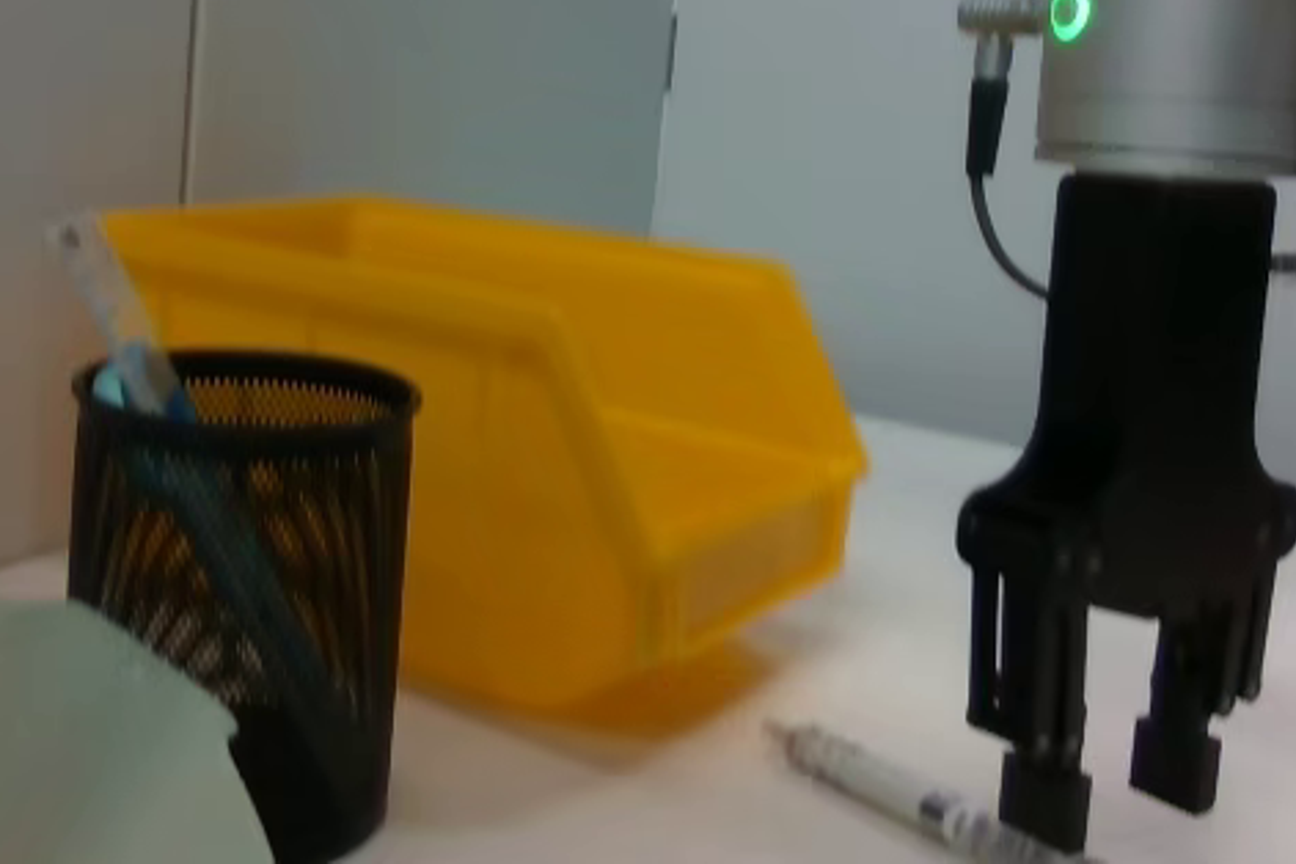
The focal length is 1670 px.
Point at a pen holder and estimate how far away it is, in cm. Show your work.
Position in the image: (243, 518)
Endpoints: (71, 592), (400, 617)
Size in pixels = √((400 − 71)² + (617 − 592)²) = 330 px
Actual size ≈ 7.6 cm
Depth = focal length × actual size / size in pixels = 1670 × 7.6 / 330 = 38.5 cm
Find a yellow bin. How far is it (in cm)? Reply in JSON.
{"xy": [659, 430], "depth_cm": 56.7}
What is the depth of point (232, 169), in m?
0.638
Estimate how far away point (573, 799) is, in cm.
42.6
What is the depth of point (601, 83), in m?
0.879
